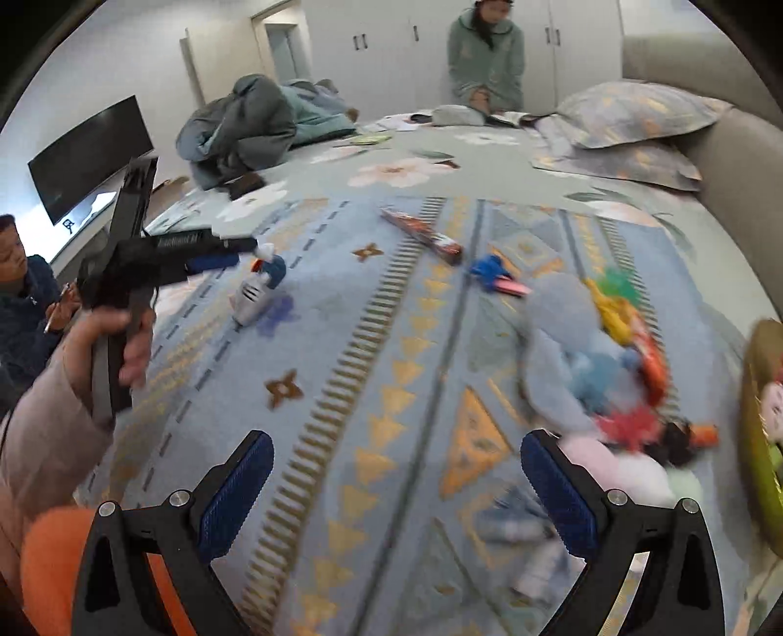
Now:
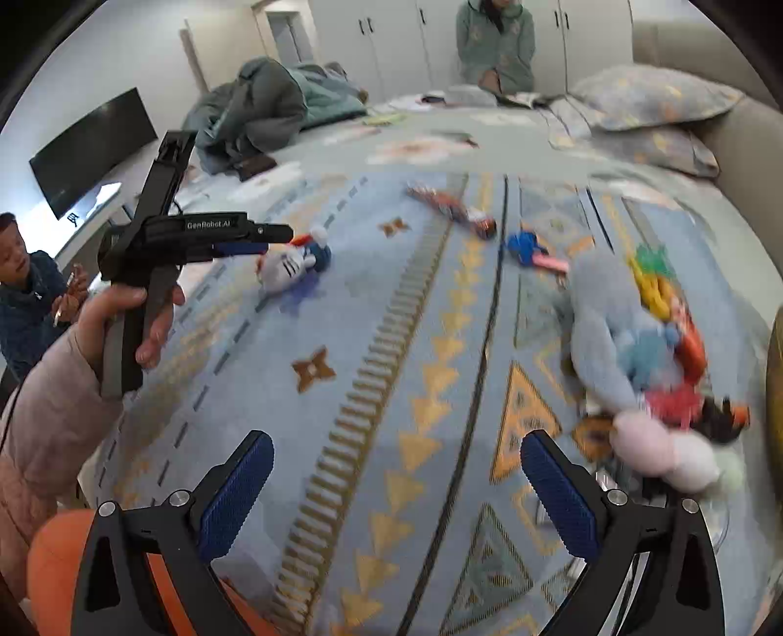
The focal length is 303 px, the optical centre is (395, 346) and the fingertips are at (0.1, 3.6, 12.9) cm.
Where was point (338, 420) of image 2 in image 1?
[303, 436]
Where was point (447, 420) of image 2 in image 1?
[401, 440]
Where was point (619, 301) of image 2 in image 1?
[575, 326]
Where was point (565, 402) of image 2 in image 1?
[518, 424]
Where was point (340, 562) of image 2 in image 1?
[301, 566]
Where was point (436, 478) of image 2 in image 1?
[388, 493]
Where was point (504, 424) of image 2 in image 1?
[454, 445]
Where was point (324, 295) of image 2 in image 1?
[297, 318]
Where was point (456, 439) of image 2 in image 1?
[407, 457]
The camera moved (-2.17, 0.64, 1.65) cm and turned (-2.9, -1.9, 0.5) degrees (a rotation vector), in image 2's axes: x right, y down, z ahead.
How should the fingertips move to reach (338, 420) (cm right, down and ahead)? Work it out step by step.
Same point in image 1: (303, 436)
Lens distortion: too large to triangulate
Depth by eye ≈ 19.9 cm
Right of the camera ≈ -3.8 cm
Down from the camera ≈ 5.0 cm
From the fingertips = (right, down, depth) − fingertips = (-3.8, 5.0, 19.9) − (0.1, 3.6, 12.9) = (-3.9, 1.4, 7.0) cm
Is that point where the fingertips would close? no
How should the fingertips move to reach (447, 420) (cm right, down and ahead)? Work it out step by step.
Same point in image 1: (401, 440)
Lens distortion: small
Without the rotation = (401, 440) rotated by (2.9, 1.9, -0.5) degrees = (412, 423)
Parallax in x = 412 − 447 = -35 px
Pixels from centre = 412 − 395 = 17 px
Depth = (focal length × move right − pixels from centre × move ahead) ÷ parallax = (303 × (-2.17) − 17 × 1.65) ÷ (-35) = (-657.51 − 28.05) ÷ (-35) = -685.56 ÷ (-35) = 19.6 cm
Right of the camera ≈ 3.5 cm
Down from the camera ≈ 5.0 cm
From the fingertips = (right, down, depth) − fingertips = (3.5, 5.0, 19.6) − (0.1, 3.6, 12.9) = (3.4, 1.4, 6.7) cm
Is that point where the fingertips would close? no
